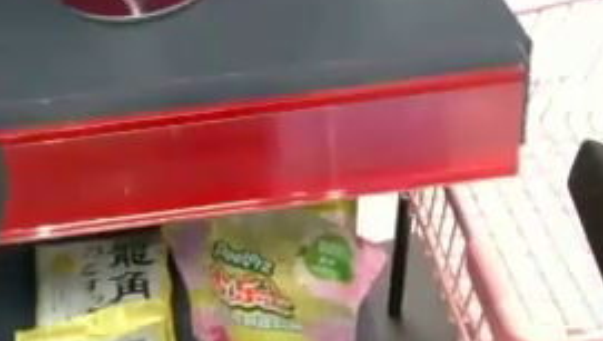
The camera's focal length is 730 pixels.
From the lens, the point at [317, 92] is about 10.2 in away.
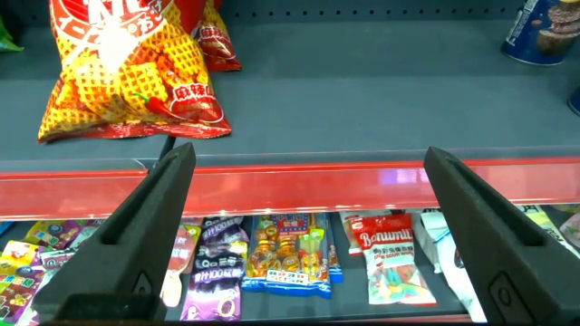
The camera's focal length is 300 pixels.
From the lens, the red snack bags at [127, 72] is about 8.8 in away.
